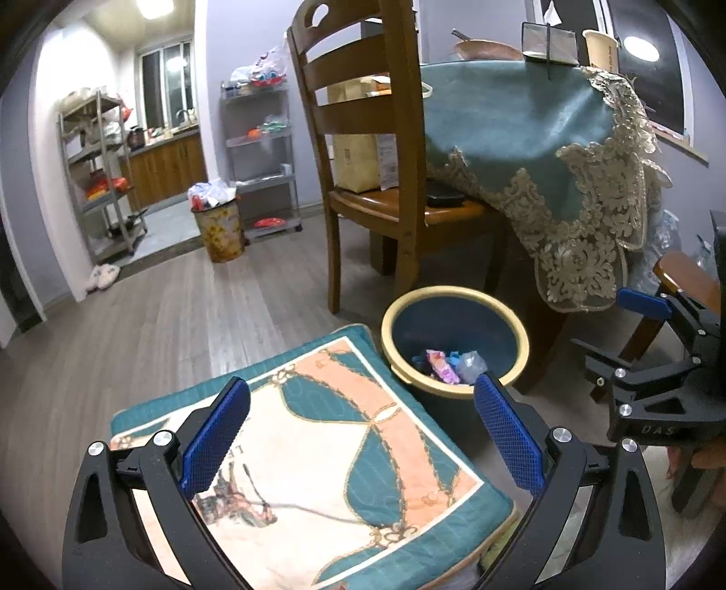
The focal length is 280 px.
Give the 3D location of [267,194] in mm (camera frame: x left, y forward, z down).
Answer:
(545, 1422, -590)

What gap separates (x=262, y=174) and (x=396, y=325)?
4.148ft

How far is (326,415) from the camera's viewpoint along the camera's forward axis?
0.38 m

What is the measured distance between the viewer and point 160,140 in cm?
212.5

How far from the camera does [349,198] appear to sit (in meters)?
0.63

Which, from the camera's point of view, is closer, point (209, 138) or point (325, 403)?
point (325, 403)

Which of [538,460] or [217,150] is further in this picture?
[217,150]

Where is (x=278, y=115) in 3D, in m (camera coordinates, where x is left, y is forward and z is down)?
(0.438, 1.157, -0.947)

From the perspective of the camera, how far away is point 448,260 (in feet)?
3.92

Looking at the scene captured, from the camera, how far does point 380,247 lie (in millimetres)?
1045

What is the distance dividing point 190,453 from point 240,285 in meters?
1.14

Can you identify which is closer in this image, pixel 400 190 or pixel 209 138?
pixel 400 190

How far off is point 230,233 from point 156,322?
0.56 metres

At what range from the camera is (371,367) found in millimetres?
442

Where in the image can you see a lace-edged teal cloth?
(536,136)

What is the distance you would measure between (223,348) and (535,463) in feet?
2.96

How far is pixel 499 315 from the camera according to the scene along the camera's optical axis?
50.3cm

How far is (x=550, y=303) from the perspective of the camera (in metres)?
0.48

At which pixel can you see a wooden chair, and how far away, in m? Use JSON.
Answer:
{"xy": [389, 195], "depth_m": 0.600}
